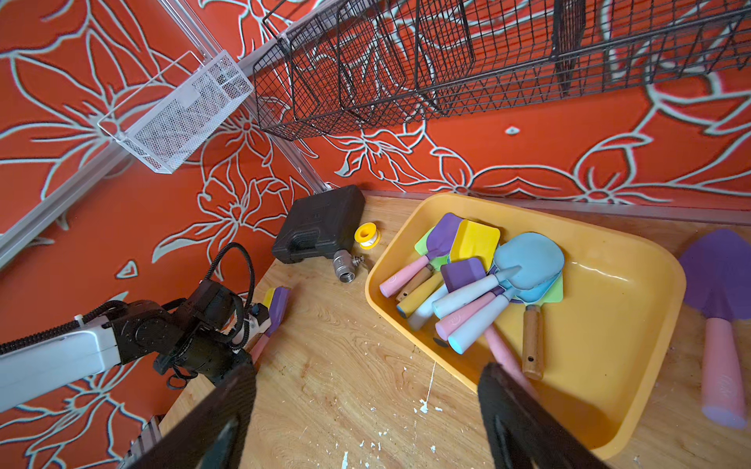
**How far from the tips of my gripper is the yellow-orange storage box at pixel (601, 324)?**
38.8 centimeters.

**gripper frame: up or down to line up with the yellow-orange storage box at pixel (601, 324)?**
Down.

